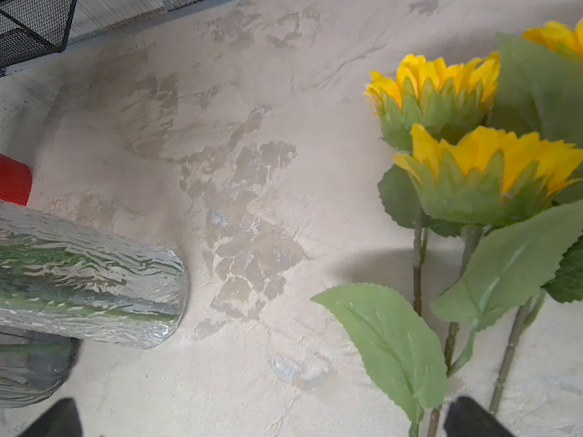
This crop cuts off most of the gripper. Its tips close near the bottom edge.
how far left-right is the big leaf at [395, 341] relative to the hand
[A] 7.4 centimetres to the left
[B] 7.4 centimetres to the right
[B]
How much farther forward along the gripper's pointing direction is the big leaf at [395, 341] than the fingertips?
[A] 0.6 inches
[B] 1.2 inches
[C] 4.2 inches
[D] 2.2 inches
[C]
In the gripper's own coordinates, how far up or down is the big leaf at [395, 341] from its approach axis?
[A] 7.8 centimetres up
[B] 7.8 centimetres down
[B]
